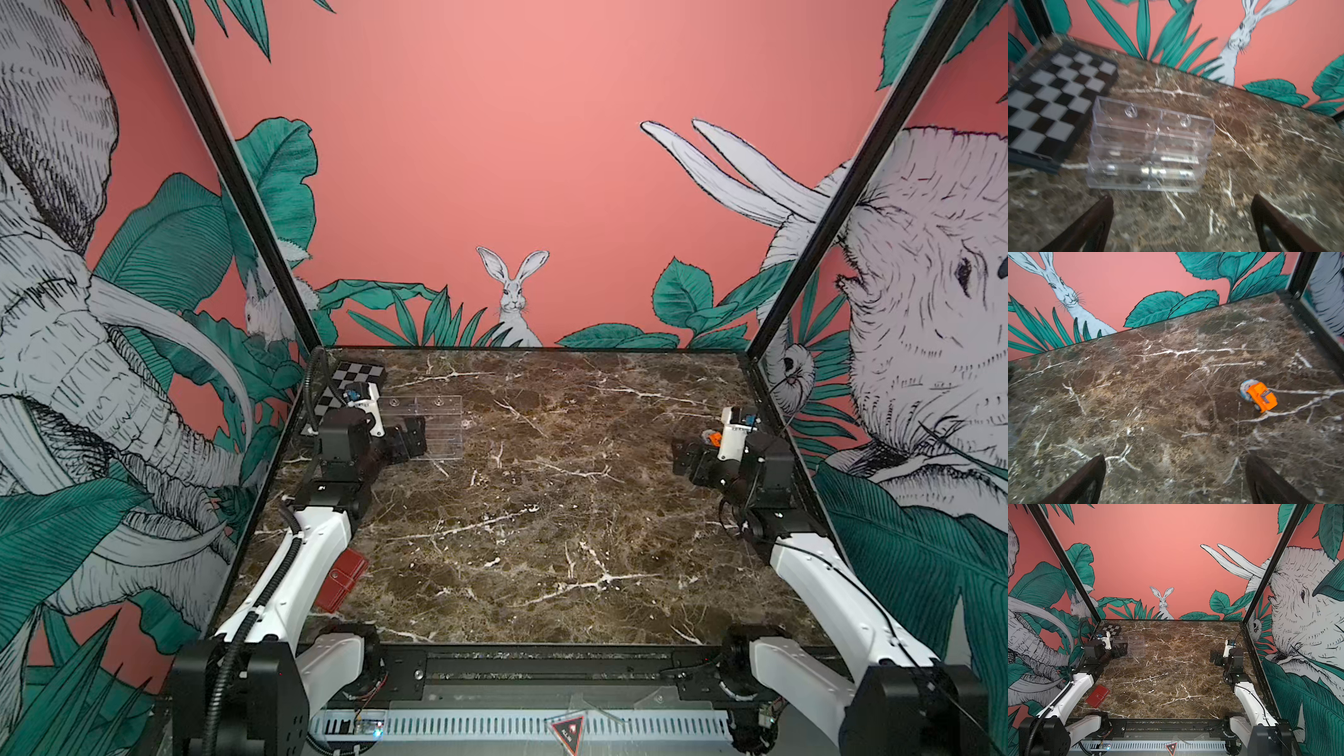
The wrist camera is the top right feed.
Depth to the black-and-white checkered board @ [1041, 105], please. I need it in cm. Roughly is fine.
25 centimetres, roughly.
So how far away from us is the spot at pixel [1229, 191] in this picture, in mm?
About 312 millimetres from the camera.
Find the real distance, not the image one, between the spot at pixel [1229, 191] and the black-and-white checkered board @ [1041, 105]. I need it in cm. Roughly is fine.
Looks like 39 centimetres.
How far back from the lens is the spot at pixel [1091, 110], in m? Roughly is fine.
The depth is 0.28 metres.
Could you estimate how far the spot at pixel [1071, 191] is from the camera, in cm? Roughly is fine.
Its depth is about 23 centimetres.
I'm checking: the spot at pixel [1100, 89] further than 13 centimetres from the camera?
yes
